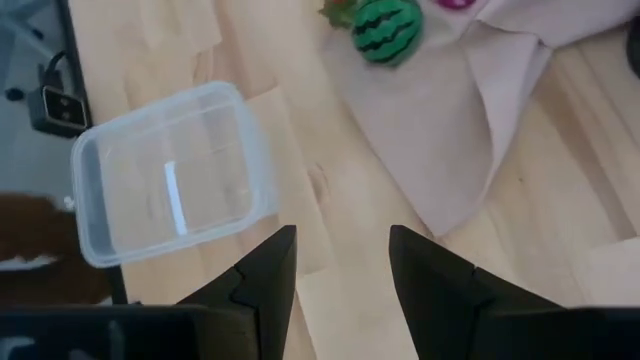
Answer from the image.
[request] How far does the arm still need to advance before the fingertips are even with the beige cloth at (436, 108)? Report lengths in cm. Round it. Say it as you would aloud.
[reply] Twenty centimetres
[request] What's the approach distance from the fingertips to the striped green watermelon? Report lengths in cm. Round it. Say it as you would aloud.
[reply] Nineteen centimetres
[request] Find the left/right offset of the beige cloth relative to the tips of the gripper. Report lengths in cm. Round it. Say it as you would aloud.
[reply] Right: ten centimetres
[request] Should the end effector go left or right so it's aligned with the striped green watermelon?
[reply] Right
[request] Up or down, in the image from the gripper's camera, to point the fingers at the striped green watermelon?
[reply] Up
